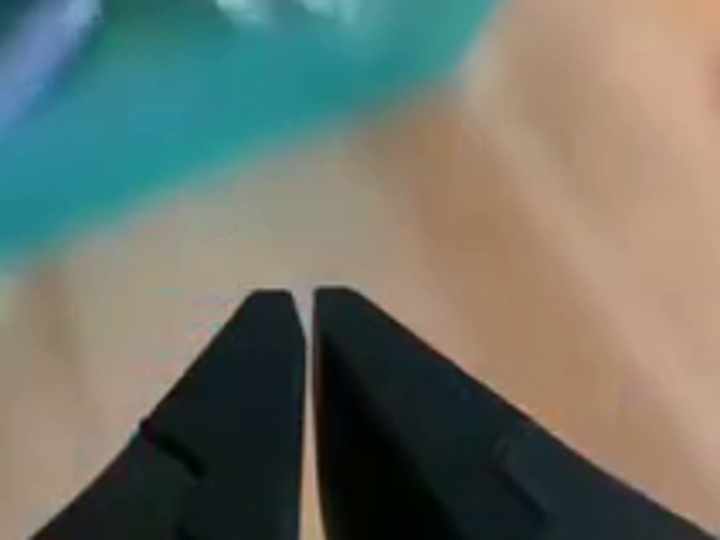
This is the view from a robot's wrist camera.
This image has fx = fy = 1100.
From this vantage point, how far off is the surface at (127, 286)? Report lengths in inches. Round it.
10 in

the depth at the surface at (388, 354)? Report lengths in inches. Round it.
3 in

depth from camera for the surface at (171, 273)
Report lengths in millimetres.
256 mm

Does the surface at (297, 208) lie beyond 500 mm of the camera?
No

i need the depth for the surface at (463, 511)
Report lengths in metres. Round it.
0.07 m

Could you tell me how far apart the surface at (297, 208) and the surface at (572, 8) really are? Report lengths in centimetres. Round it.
10 cm

